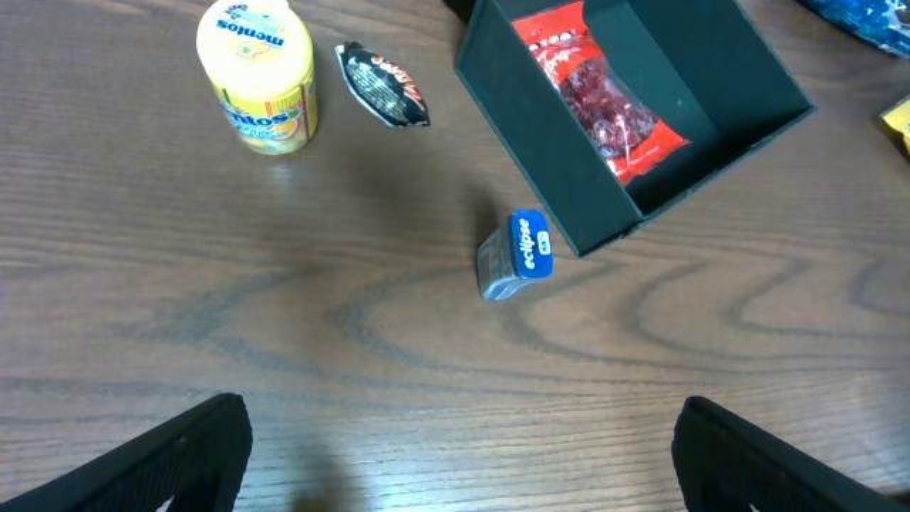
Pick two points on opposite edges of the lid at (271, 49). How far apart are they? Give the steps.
Physical span ~ 5.5 cm
Edge pixels: (198, 49), (312, 49)
Span in pixels = 312 - 198 = 114 px
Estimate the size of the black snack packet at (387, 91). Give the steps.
Physical span ~ 8.0 cm
Edge pixels: (342, 45), (422, 126)
Span in pixels = sqrt((422 - 342)**2 + (126 - 45)**2) = 114 px
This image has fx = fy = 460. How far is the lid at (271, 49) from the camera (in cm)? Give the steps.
Depth = focal length * physical span / span in pixels = 460 * 5.5 / 114 = 22.2 cm
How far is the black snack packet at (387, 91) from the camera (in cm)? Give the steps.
Depth = focal length * physical span / span in pixels = 460 * 8.0 / 114 = 32.3 cm
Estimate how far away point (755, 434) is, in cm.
7.3
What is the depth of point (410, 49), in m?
0.361
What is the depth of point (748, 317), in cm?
37.5
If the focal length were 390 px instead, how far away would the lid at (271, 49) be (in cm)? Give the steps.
Depth = focal length * physical span / span in pixels = 390 * 5.5 / 114 = 18.8 cm
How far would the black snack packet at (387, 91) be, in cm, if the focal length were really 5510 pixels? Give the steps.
Depth = focal length * physical span / span in pixels = 5510 * 8.0 / 114 = 386.7 cm
